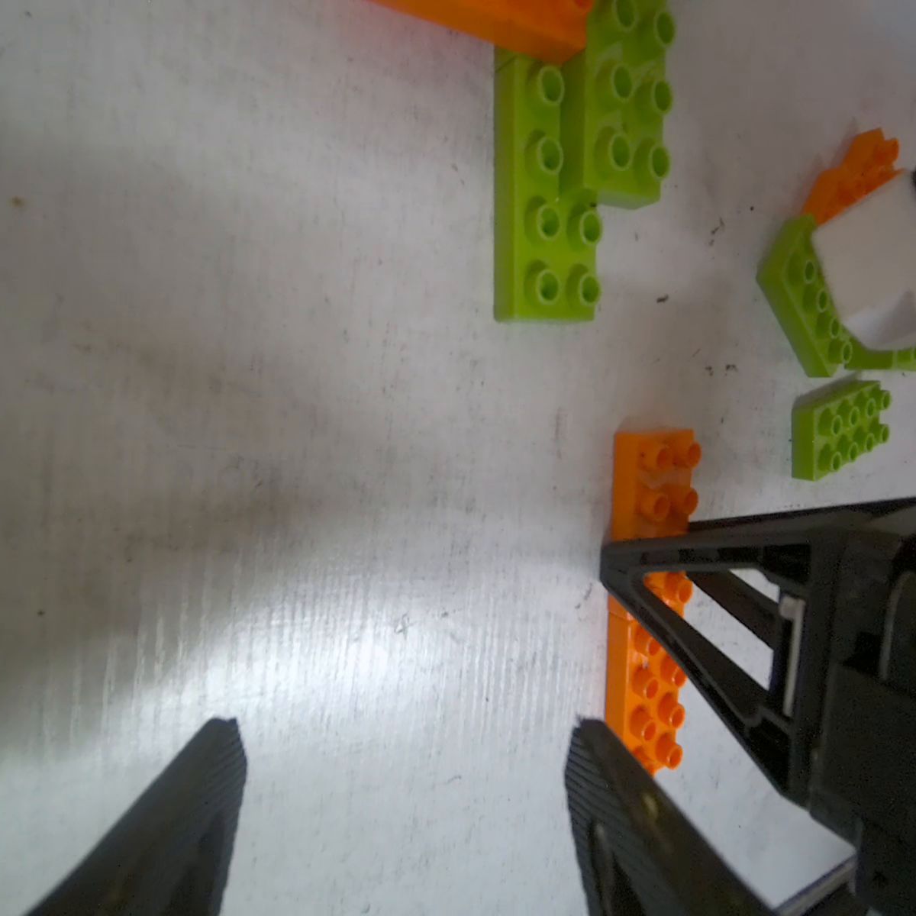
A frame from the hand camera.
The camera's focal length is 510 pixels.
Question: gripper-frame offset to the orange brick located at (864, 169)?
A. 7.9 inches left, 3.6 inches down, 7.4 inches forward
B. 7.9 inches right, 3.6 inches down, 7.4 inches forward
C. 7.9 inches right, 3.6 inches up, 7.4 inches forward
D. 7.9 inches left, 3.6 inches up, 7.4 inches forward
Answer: C. 7.9 inches right, 3.6 inches up, 7.4 inches forward

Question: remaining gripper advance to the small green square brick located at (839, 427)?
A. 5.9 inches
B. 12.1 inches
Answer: A. 5.9 inches

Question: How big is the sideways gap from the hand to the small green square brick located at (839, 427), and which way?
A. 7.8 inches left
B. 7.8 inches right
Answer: B. 7.8 inches right

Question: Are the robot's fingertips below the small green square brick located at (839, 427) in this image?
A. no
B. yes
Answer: B. yes

